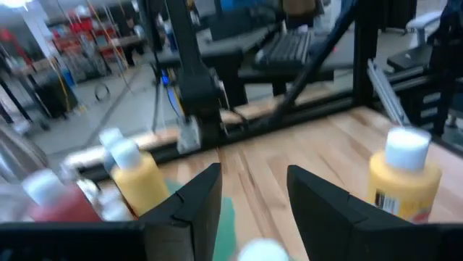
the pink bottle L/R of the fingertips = left
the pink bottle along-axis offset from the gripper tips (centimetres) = 10.5
